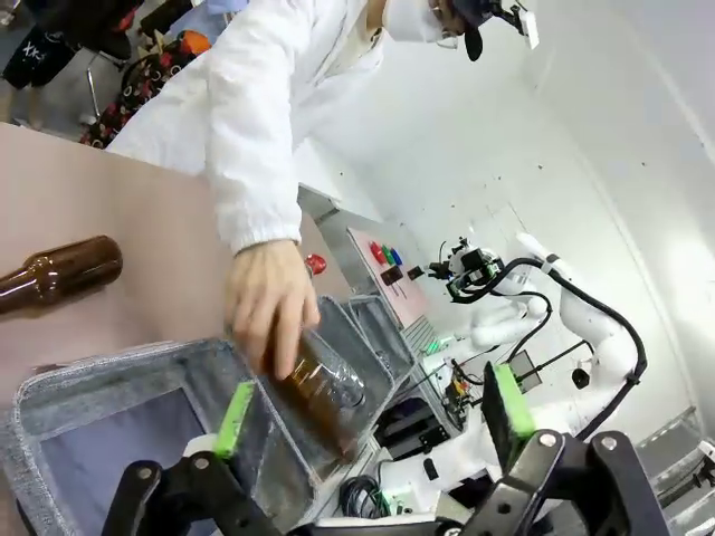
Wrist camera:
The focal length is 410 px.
Prompt: Which one is closer to the lens, pixel (473, 96) or pixel (284, 465), in this image?
Response: The nearer one is pixel (284, 465).

Prompt: Measure how far pixel (419, 392) and pixel (365, 120) are from each other.
Response: It's about 6.3 feet.

Prompt: am i right that pixel (216, 172) is further from camera than pixel (419, 392)
Return a boolean.
Response: false

Prompt: Camera distance of pixel (365, 120)?
Response: The depth is 9.2 feet.

